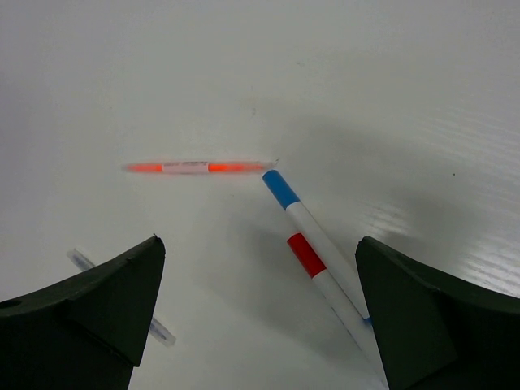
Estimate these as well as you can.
The sideways correction needed to align the end effector with the orange pen is 2.1 inches to the left.
The side of the gripper that the red-capped marker located at column 325, row 280 is on is the right.
Taken left-right from the claw, the blue-capped marker located at column 302, row 218 is located 1.1 inches to the right.
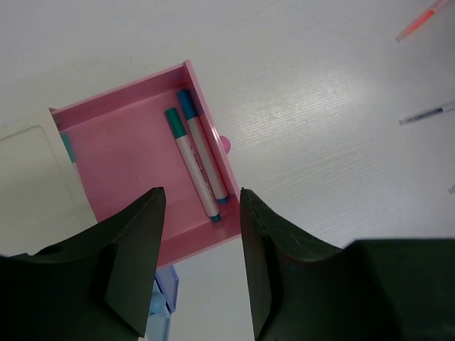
The sideways correction needed to align the end effector with the pink drawer-box located at column 134, row 150 is 2.8 inches to the left.
The side of the gripper that the blue drawer-box located at column 166, row 284 is on is the left.
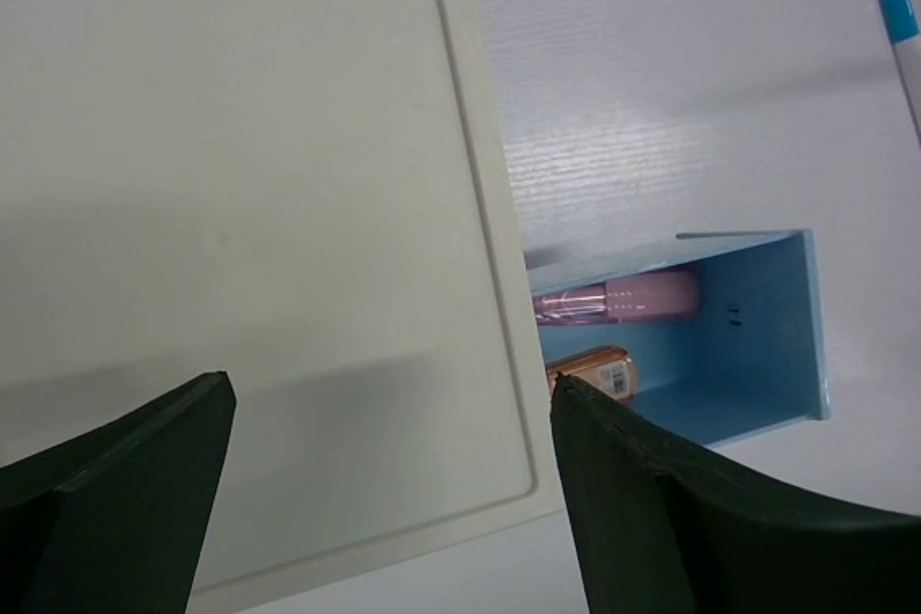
The sideways correction needed to align the end effector with the blue container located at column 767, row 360 is 6.0 inches to the right.
